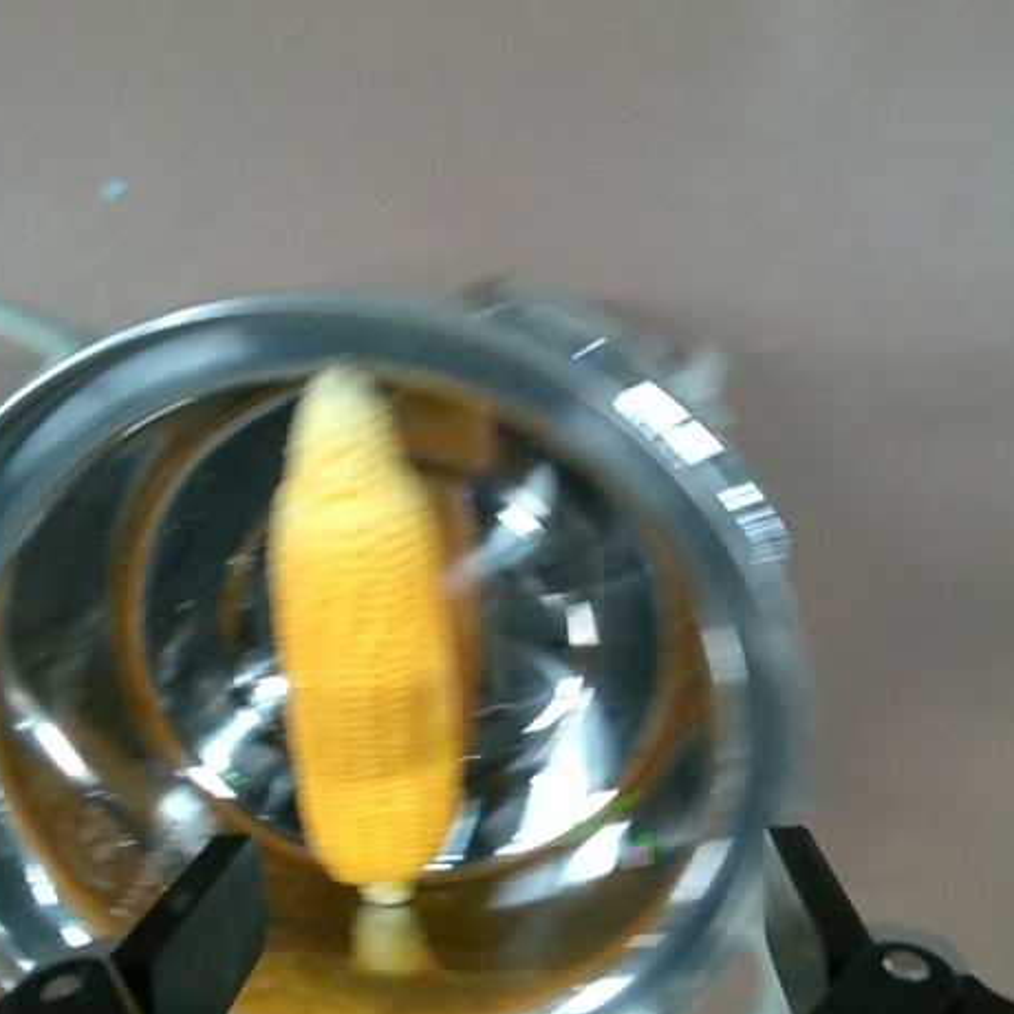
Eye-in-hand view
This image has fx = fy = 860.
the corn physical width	5.0 cm.
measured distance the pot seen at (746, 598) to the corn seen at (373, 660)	10.5 cm.
